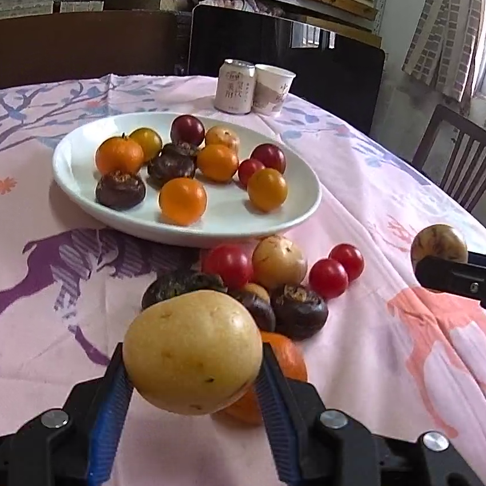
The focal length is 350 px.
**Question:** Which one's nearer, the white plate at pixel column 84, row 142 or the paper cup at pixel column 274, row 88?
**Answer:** The white plate

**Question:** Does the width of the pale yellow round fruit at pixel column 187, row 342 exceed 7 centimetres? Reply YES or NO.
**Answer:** NO

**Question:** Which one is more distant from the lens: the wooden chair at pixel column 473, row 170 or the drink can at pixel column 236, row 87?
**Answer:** The wooden chair

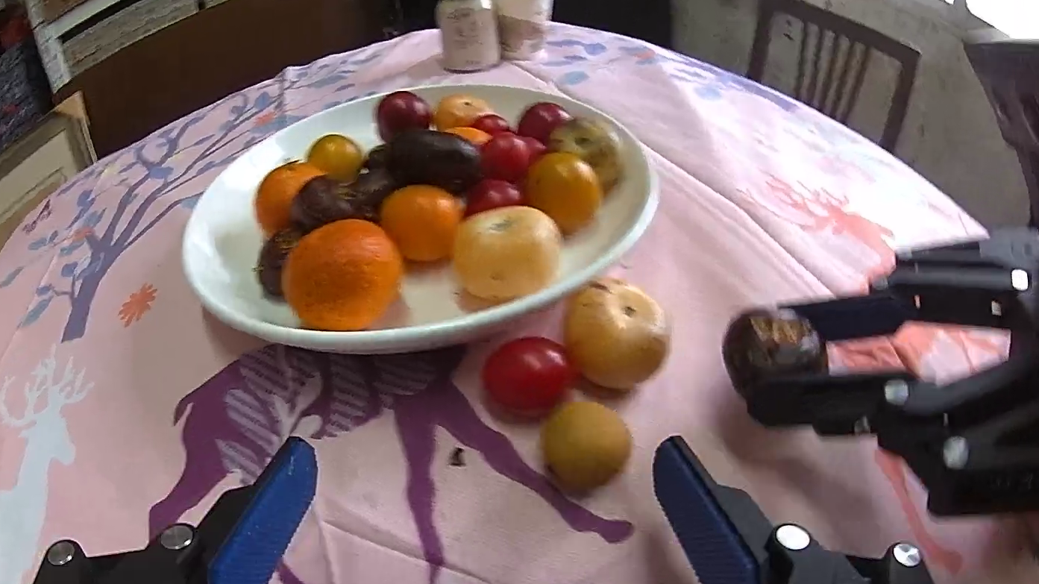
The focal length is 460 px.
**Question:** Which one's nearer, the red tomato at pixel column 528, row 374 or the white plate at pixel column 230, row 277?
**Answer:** The red tomato

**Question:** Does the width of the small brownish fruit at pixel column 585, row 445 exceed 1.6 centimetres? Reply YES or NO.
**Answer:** YES

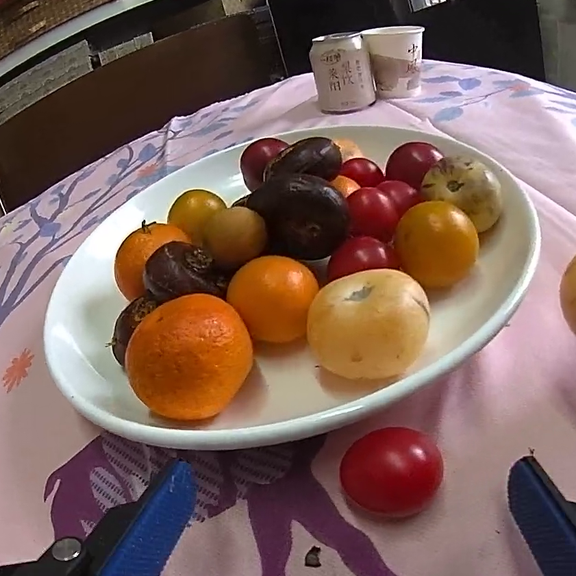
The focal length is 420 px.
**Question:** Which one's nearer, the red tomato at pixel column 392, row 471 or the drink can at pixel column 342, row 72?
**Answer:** The red tomato

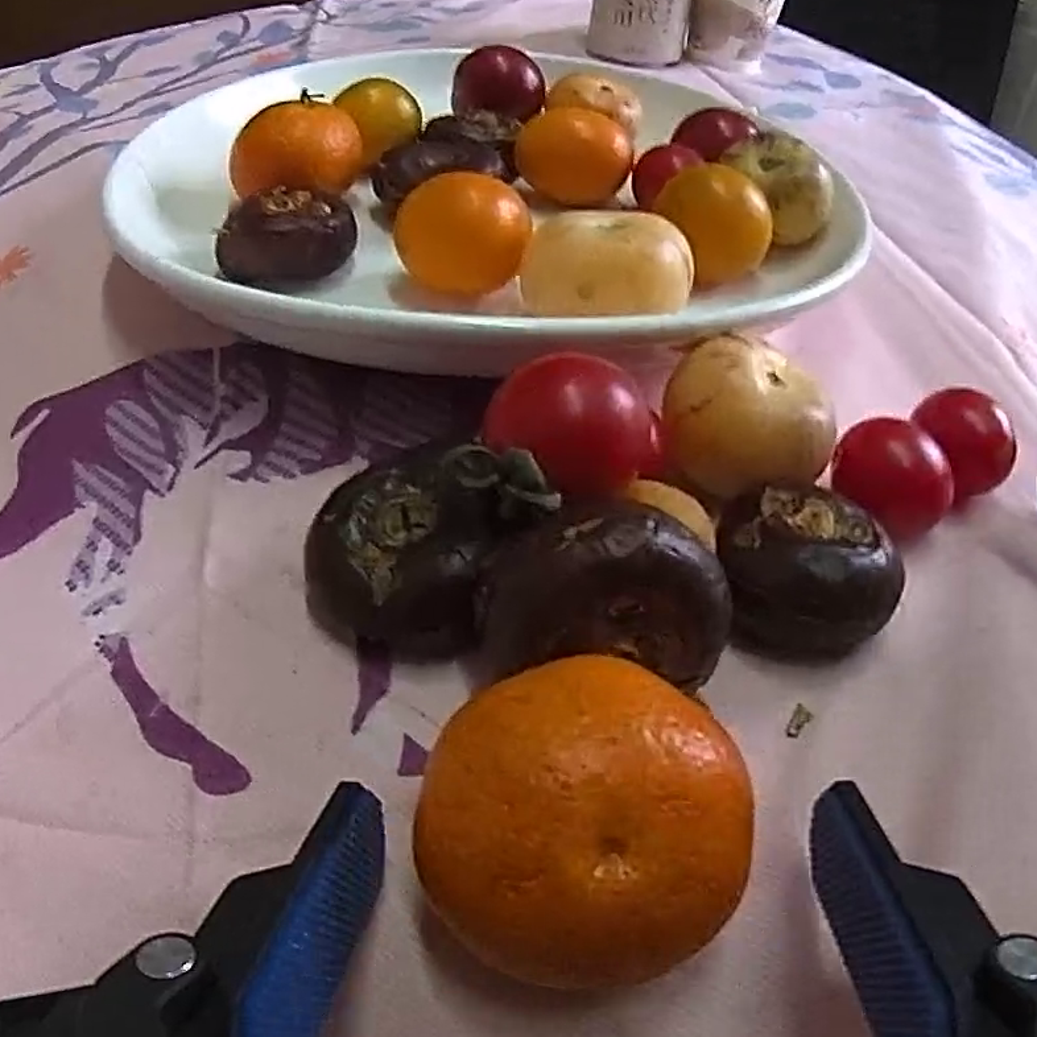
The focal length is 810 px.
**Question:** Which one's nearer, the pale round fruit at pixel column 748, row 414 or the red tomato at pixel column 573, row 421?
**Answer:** The red tomato

